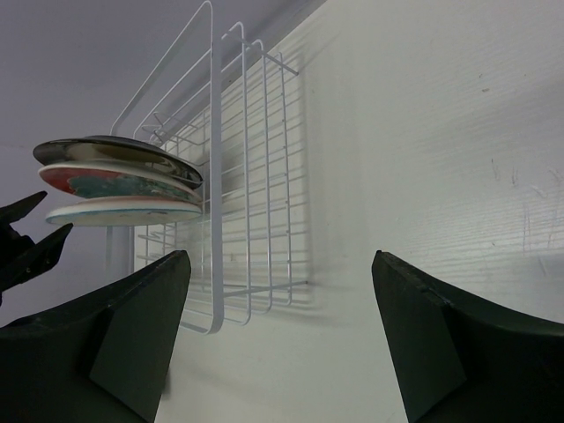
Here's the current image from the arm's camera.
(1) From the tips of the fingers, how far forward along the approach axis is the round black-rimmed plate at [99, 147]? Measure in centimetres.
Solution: 23.8cm.
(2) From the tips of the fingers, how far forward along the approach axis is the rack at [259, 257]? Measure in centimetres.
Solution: 15.4cm.
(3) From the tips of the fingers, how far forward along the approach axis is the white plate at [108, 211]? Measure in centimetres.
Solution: 17.3cm.
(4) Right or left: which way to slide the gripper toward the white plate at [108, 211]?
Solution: Left.
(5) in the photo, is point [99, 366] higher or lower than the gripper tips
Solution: Lower.
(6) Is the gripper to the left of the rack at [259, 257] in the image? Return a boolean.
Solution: False
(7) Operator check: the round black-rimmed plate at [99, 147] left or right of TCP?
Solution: Left.
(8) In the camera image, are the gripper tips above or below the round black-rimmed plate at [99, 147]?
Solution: Below.
